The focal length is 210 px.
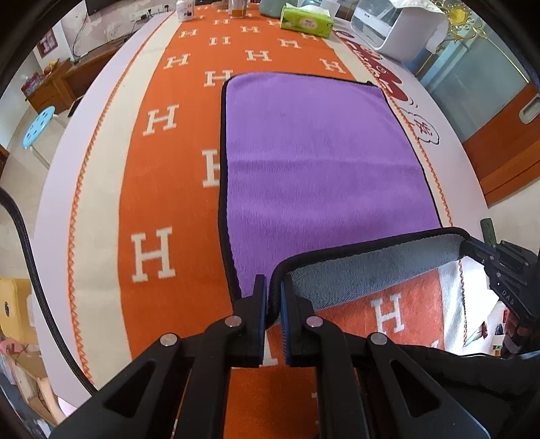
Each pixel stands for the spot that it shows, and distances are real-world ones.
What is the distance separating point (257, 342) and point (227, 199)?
147mm

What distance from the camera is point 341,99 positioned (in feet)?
0.858

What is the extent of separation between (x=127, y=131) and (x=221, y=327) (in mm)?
271

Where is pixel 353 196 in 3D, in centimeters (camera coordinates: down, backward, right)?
(-3.5, -21.0, 9.2)

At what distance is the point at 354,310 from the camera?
18.2 centimetres

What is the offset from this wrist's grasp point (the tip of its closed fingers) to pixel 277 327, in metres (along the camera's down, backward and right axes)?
(0.052, -0.039, 0.008)

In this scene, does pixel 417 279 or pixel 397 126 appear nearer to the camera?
pixel 417 279

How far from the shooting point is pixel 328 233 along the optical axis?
7.61 inches

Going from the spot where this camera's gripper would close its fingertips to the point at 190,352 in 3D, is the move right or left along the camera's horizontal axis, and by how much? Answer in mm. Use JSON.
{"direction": "left", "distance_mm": 28}

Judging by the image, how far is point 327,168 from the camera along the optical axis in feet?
0.711

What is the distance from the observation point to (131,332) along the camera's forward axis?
0.146m

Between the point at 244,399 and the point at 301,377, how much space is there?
0.192 ft

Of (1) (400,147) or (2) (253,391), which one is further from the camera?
(1) (400,147)

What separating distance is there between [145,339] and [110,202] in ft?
0.480

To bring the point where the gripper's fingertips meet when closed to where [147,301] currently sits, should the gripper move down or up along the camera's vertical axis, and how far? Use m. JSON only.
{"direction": "down", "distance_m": 0.031}

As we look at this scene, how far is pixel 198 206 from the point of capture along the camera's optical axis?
7.49 inches

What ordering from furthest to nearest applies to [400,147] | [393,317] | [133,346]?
[400,147] > [393,317] > [133,346]

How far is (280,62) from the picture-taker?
28.3 centimetres

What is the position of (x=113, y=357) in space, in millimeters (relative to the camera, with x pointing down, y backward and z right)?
(129, -133, -156)

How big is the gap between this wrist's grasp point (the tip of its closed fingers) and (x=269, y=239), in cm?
6.0

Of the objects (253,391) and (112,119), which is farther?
(112,119)

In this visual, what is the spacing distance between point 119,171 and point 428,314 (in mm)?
415

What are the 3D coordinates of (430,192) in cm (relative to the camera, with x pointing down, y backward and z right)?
(-5.6, -24.2, 24.7)

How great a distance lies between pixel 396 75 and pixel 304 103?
0.405 metres

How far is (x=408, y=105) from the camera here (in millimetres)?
316

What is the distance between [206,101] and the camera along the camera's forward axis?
0.759 feet

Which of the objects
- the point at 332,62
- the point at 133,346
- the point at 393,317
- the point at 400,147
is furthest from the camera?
the point at 332,62
